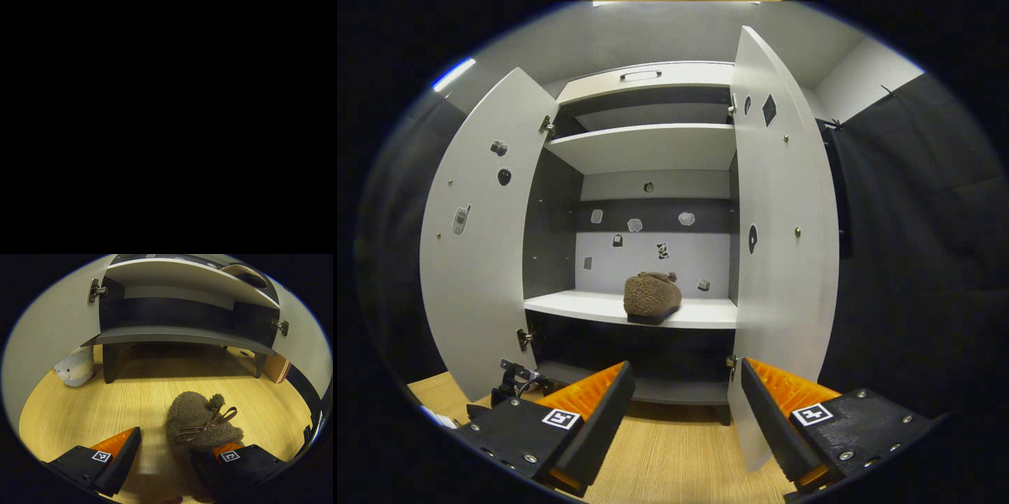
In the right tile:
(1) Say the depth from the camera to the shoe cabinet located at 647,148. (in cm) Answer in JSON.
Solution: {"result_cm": 54.2}
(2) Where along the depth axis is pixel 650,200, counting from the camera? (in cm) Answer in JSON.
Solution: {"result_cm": 70.8}
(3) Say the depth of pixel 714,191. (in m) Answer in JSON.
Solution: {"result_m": 0.687}
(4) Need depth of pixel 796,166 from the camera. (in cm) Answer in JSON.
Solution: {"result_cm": 15.8}
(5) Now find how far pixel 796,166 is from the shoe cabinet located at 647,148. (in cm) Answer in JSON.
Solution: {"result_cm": 48.3}
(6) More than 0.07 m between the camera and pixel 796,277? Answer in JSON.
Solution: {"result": true}
